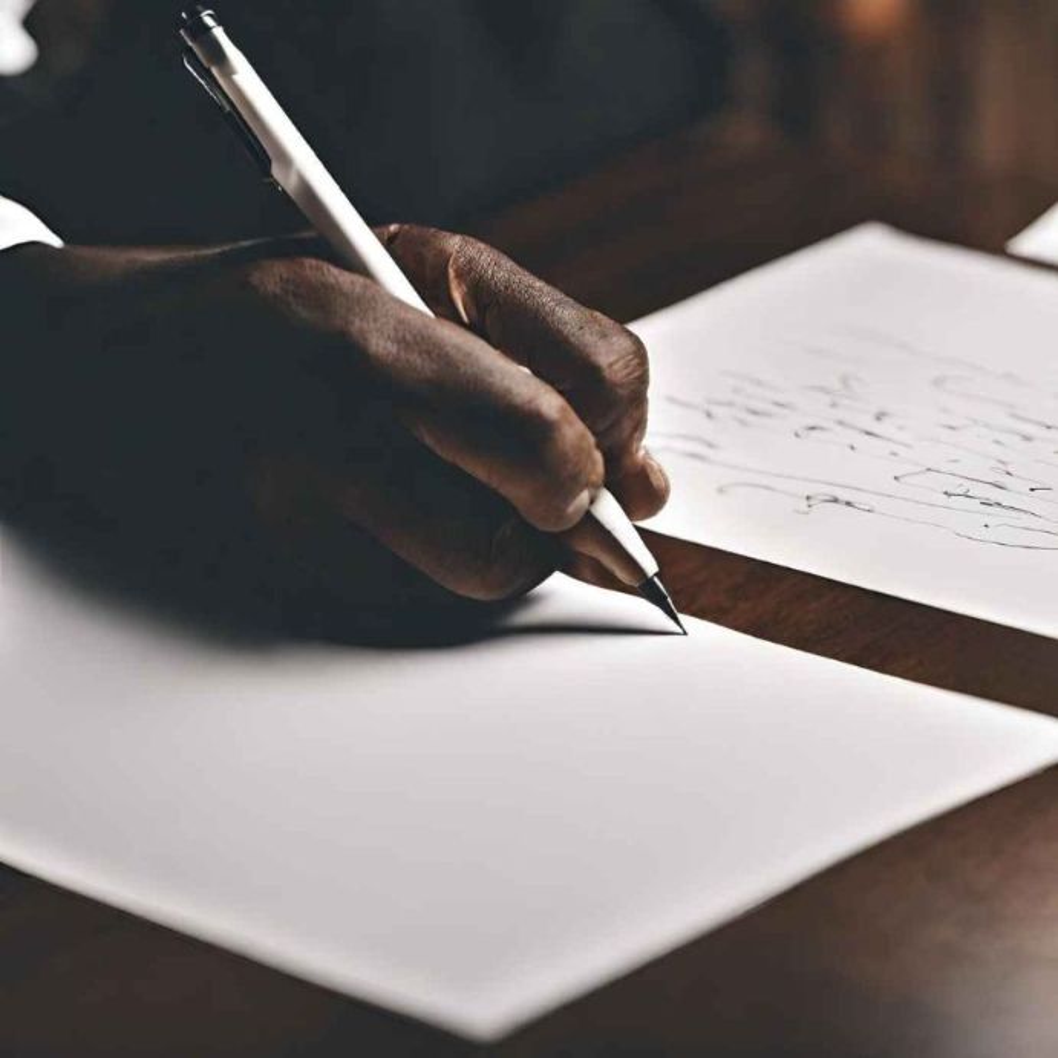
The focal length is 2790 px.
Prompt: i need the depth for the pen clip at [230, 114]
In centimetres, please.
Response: Roughly 50.2 cm.

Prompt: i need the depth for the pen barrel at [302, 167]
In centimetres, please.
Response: Roughly 49.6 cm.

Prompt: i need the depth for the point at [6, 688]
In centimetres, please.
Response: Roughly 47.9 cm.

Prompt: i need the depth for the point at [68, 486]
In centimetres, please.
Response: Roughly 53.8 cm.

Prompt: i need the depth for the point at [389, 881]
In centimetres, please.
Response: Roughly 42.4 cm.

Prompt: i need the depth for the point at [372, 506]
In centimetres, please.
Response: Roughly 48.3 cm.

